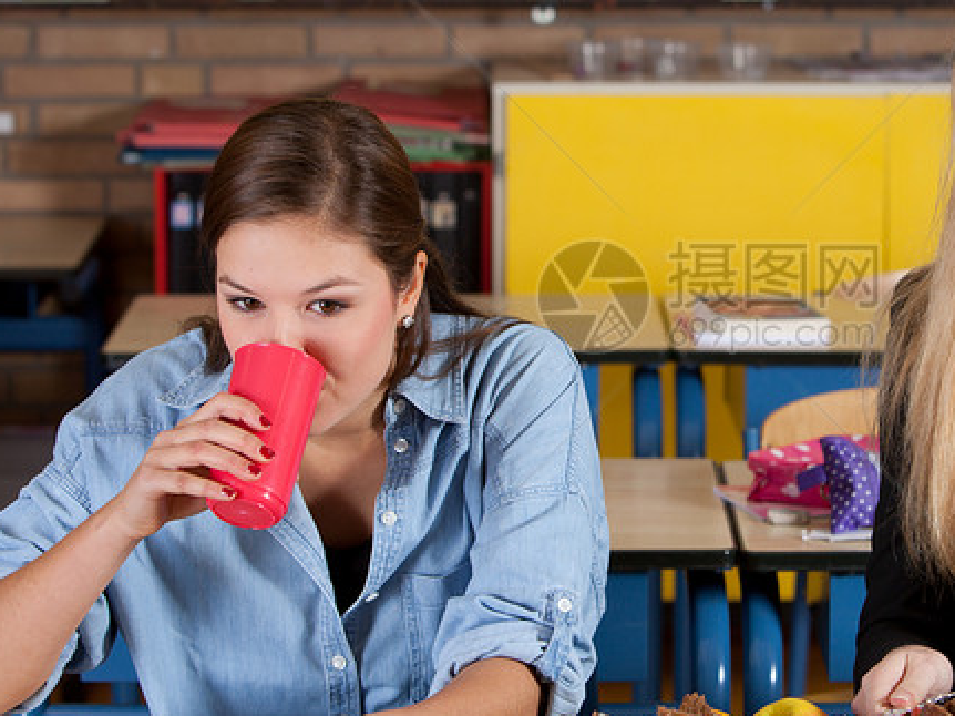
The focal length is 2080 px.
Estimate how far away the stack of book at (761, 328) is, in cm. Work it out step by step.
Edge pixels: (672, 324), (833, 324)
Actual size ≈ 25.3 cm
Apparent size = 833 − 672 = 161 px
Distance = focal length × actual size / apparent size = 2080 × 25.3 / 161 = 326.9 cm
